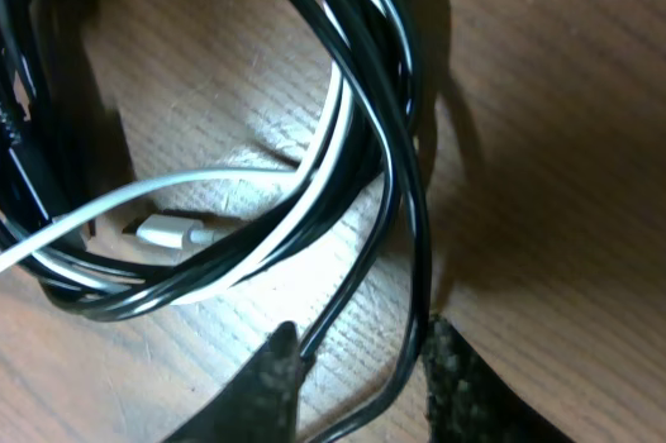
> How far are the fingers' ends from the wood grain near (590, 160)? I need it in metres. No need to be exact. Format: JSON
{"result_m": 0.07}
